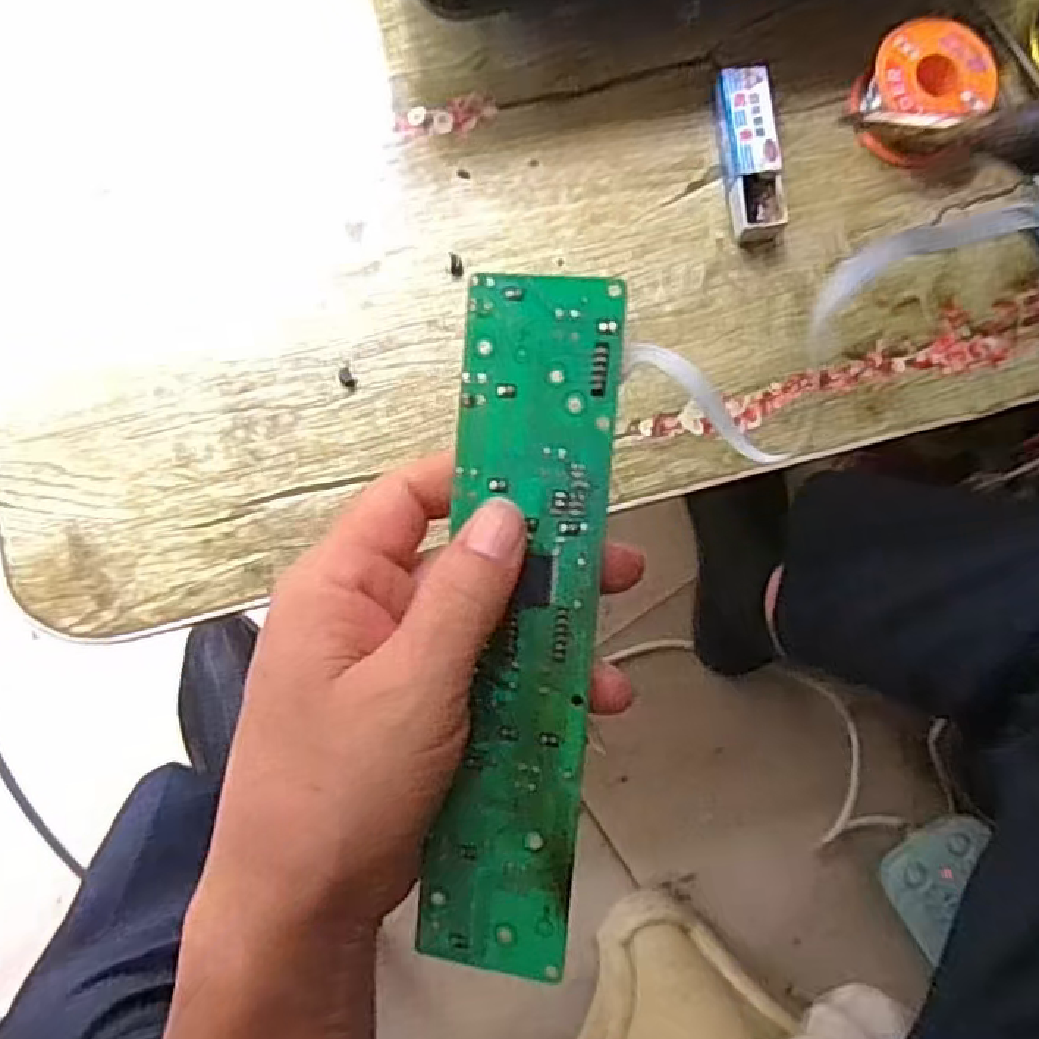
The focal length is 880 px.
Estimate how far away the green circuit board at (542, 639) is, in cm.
26.0
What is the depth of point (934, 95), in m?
0.380
